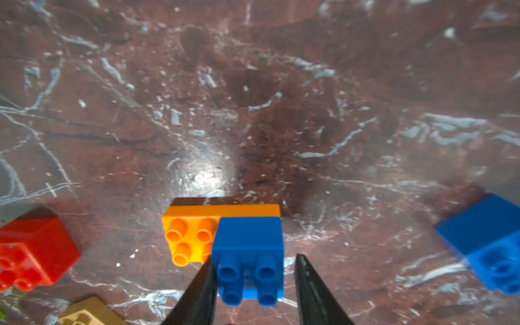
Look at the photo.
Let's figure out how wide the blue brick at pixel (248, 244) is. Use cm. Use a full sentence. For the blue brick at pixel (248, 244), the width is 3.1 centimeters.
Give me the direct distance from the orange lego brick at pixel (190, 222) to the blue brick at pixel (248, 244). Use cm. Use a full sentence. The estimated distance from the blue brick at pixel (248, 244) to the orange lego brick at pixel (190, 222) is 3.6 centimeters.
